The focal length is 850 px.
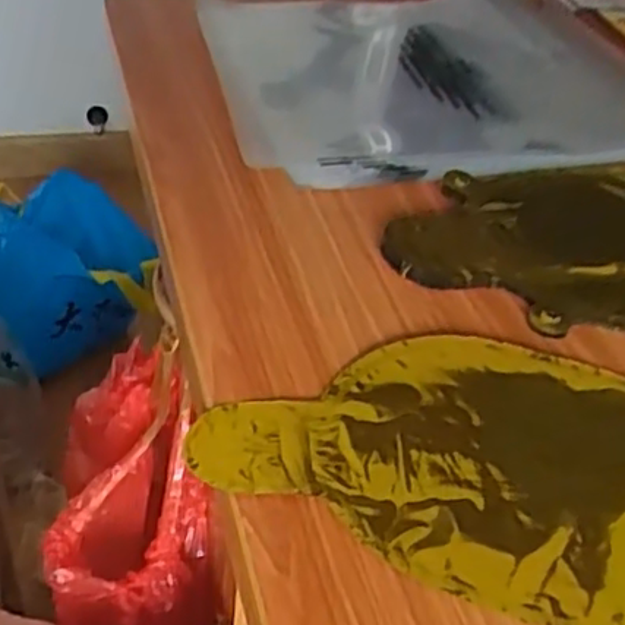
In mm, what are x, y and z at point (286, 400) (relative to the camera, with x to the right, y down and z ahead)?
(-8, 28, 272)

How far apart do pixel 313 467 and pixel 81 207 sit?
3.942 ft

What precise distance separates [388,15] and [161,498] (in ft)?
1.034

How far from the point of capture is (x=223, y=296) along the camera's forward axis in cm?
31.5

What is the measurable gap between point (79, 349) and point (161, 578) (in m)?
0.894

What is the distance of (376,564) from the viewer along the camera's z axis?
22.9cm

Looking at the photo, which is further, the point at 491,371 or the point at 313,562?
the point at 491,371

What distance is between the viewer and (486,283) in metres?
0.331

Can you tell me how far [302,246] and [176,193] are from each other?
0.076m

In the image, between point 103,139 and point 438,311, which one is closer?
point 438,311

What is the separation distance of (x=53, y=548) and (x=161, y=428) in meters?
0.092

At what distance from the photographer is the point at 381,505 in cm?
24.3

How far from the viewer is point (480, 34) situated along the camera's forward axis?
1.648ft

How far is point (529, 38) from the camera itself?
1.621 feet

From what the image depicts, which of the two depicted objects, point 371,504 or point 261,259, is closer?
point 371,504

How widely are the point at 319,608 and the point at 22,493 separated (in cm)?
99.7

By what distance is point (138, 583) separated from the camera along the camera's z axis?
1.508 ft

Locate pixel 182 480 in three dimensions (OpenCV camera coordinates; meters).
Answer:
(-0.074, 0.095, 0.475)

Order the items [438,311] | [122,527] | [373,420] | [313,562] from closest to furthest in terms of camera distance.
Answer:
[313,562], [373,420], [438,311], [122,527]

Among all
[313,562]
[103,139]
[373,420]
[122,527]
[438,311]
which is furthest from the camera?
[103,139]

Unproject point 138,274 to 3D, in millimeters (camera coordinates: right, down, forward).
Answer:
(-255, -56, 1236)

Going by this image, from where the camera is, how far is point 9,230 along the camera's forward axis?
1261mm

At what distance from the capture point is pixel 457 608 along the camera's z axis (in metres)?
0.221
